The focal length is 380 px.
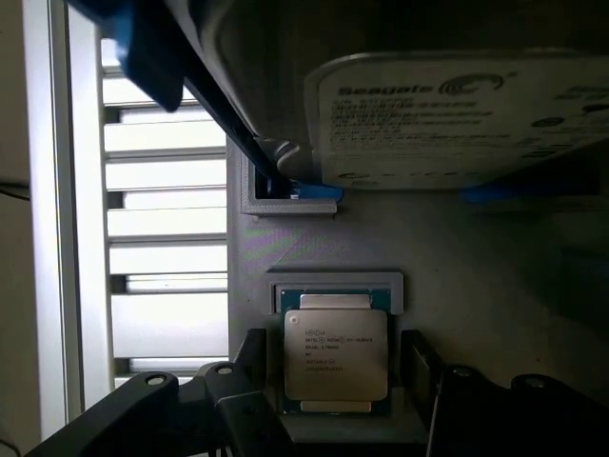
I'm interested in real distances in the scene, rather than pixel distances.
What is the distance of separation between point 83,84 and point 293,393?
0.171m

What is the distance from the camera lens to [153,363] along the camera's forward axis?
178mm

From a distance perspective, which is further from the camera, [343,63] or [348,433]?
[348,433]

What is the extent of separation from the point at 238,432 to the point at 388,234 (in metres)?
0.110

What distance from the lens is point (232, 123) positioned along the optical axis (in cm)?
7.2

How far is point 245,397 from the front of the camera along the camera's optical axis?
8.8cm

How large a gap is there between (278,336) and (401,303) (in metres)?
0.055

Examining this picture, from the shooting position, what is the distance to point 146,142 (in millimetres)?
175

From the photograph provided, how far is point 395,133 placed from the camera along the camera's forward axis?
71 mm

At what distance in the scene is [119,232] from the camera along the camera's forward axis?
0.177 meters

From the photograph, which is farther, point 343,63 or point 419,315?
point 419,315

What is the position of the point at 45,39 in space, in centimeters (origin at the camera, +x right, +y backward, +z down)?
(-12.2, -17.5, -9.1)

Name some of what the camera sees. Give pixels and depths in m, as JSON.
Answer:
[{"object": "cpu", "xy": [335, 355], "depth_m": 0.151}]

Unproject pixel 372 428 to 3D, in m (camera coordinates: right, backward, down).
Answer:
(0.030, -0.161, 0.085)

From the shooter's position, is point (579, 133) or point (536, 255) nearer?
point (579, 133)

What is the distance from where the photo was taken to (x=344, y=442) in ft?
0.529

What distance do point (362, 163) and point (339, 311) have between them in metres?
0.072

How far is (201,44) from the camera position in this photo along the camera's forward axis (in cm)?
4.1
